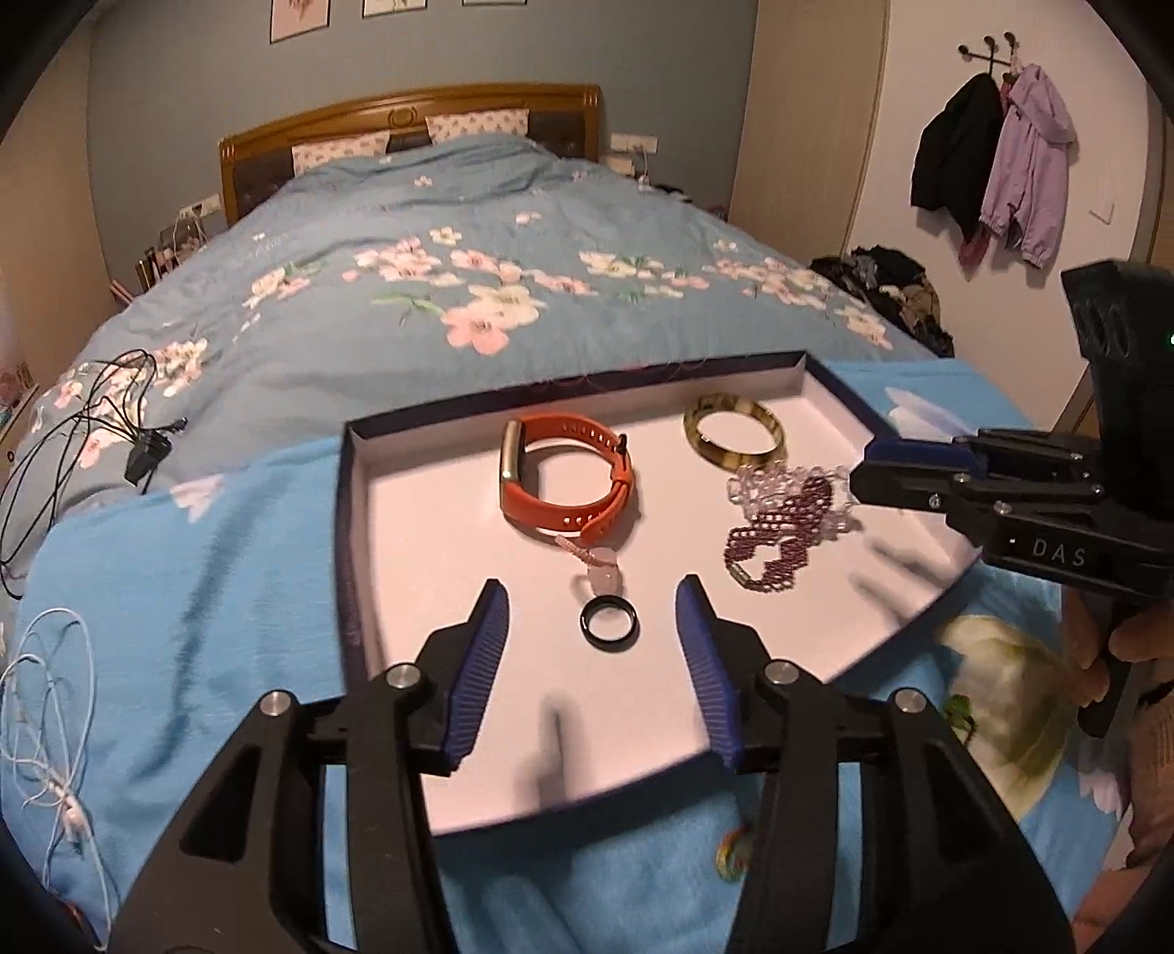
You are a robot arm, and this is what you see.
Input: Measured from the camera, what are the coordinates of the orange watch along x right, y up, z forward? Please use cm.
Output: (-2.9, -1.5, 18.9)
